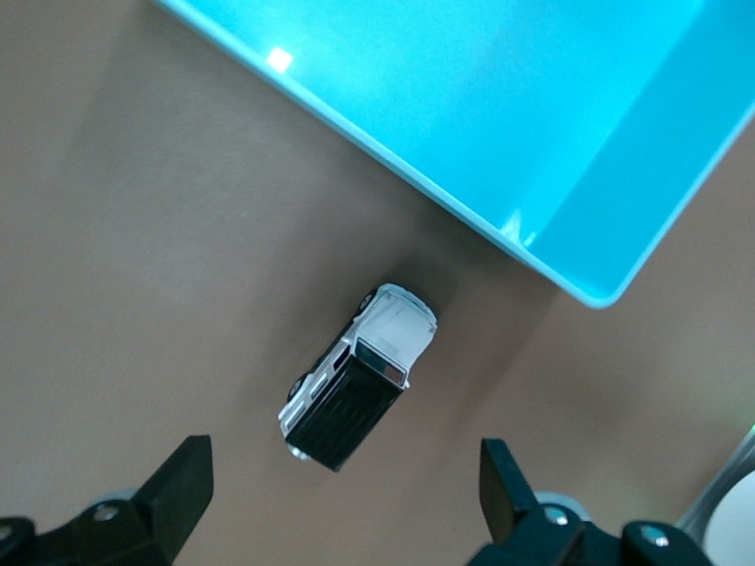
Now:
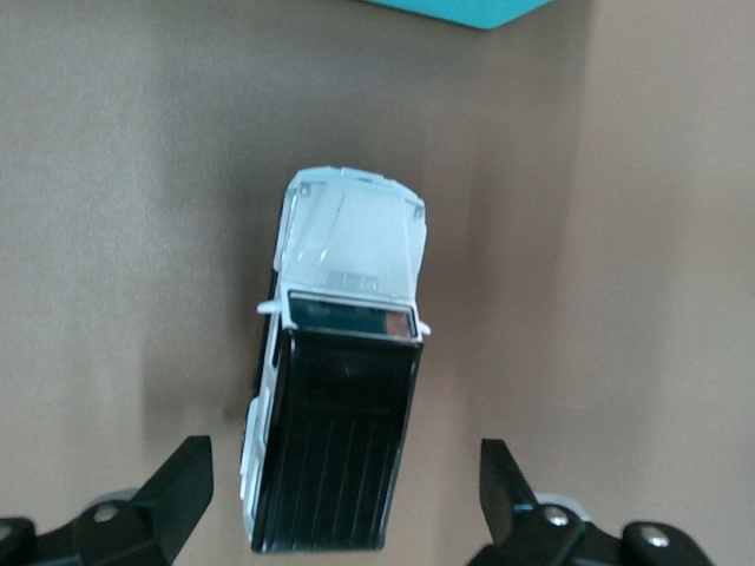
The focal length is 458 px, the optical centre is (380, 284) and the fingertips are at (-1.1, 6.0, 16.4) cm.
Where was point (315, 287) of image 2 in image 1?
[369, 341]
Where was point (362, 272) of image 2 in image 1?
[393, 345]
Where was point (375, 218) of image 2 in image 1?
[411, 324]
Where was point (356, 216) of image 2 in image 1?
[403, 319]
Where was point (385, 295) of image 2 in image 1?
[398, 360]
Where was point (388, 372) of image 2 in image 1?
[383, 395]
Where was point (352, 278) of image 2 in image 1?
[387, 345]
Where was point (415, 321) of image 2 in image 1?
[405, 379]
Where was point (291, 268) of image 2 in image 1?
[363, 327]
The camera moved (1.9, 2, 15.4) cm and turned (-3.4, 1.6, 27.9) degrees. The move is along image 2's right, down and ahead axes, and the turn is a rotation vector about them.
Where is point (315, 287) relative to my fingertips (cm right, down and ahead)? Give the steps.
In image 1: (369, 341)
Lens distortion: small
Corrected for the turn = (369, 341) rotated by (3.4, -1.6, -27.9) degrees = (378, 316)
Parallax in x = 378 - 315 = 63 px
Pixels from centre = 378 - 380 = -2 px
Depth = (focal length * move right - pixels from centre * move ahead) / parallax = (458 * 1.9 - (-2) * 15.4) / 63 = (870.2 - (-30.8)) / 63 = 901 / 63 = 14.3 cm
Right of the camera = (x - centre x) * depth / focal length = (315 - 380) * 14.3 / 458 = -2.0 cm
Down from the camera = (y - centre y) * depth / focal length = (287 - 284) * 14.3 / 458 = 0.1 cm
From the fingertips = (right, down, depth) - fingertips = (-2.0, 0.1, 14.3) - (-1.1, 6.0, 16.4) = (-0.9, -5.9, -2.1) cm
Between the fingers? no
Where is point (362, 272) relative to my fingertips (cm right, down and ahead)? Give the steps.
In image 1: (393, 345)
Lens distortion: small
Corrected for the turn = (393, 345) rotated by (3.4, -1.6, -27.9) degrees = (401, 309)
Parallax in x = 401 - 362 = 39 px
Pixels from centre = 401 - 380 = 21 px
Depth = (focal length * move right - pixels from centre * move ahead) / parallax = (458 * 1.9 - 21 * 15.4) / 39 = (870.2 - 323.4) / 39 = 546.8 / 39 = 14.0 cm
Right of the camera = (x - centre x) * depth / focal length = (362 - 380) * 14.0 / 458 = -0.6 cm
Down from the camera = (y - centre y) * depth / focal length = (272 - 284) * 14.0 / 458 = -0.4 cm
From the fingertips = (right, down, depth) - fingertips = (-0.6, -0.4, 14.0) - (-1.1, 6.0, 16.4) = (0.5, -6.4, -2.4) cm
Between the fingers? no
